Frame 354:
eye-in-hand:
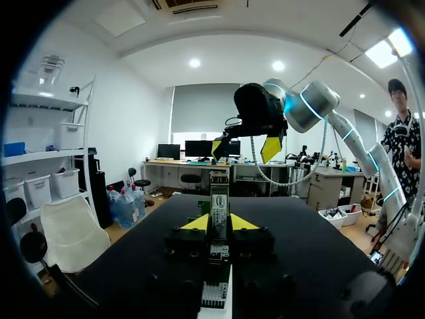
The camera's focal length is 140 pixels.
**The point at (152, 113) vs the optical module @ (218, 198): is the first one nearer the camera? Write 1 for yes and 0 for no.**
0

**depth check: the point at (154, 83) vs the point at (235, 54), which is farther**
the point at (154, 83)

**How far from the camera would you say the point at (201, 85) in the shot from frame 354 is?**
approx. 3.02 metres

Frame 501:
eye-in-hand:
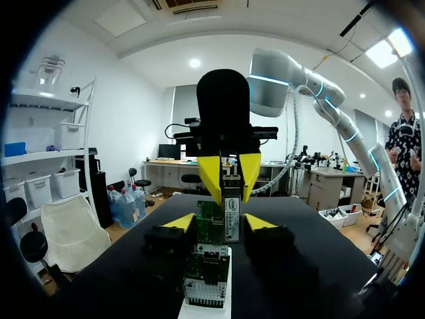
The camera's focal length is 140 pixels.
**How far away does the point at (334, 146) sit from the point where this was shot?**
approx. 2.50 metres

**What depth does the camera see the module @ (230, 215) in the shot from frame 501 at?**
approx. 0.10 metres

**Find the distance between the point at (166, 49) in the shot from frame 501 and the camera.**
approx. 1.54 metres

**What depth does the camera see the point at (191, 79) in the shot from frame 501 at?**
approx. 2.75 metres

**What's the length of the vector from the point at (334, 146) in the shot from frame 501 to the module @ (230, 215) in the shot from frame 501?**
approx. 3.70 metres

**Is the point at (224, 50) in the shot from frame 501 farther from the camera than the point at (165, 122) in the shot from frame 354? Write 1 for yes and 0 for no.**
0

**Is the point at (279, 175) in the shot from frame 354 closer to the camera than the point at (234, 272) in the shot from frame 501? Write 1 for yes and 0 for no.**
0

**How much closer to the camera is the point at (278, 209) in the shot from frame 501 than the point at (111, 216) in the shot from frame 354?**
0.84 metres

